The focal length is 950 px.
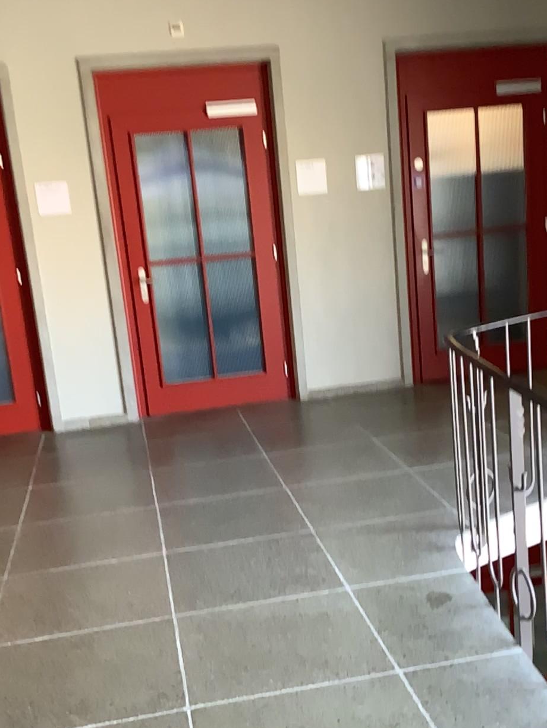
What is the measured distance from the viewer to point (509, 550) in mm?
3115

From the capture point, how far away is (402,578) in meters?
3.79

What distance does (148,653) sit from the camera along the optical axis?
3.32m

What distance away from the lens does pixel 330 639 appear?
10.9ft

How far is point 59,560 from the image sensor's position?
4.29 metres

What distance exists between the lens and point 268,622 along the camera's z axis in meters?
3.49

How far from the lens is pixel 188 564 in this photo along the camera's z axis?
4.11 meters

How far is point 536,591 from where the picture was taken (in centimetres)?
298
